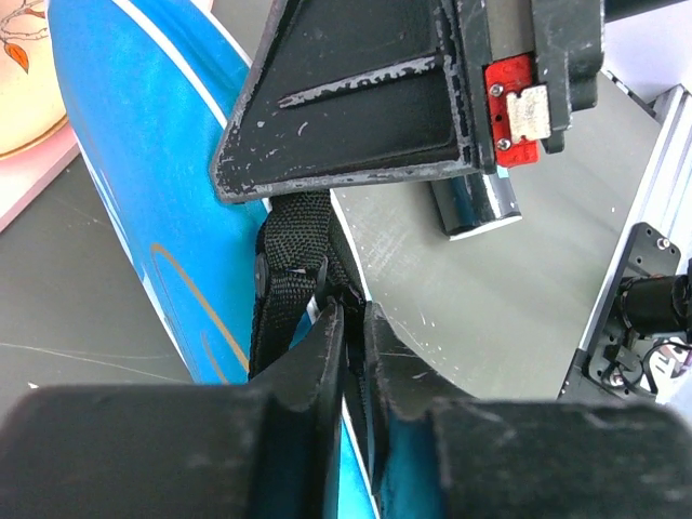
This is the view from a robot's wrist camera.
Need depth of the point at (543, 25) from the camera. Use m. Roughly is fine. about 0.07 meters
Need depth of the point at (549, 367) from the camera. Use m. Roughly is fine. about 0.43 meters
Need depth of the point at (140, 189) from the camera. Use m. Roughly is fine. about 0.14 meters
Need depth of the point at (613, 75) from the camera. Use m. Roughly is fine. about 0.55 meters
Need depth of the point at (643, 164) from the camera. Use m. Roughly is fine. about 0.52 meters
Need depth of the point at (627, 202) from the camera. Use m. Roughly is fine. about 0.50 meters
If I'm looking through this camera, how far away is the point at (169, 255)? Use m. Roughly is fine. about 0.15 meters
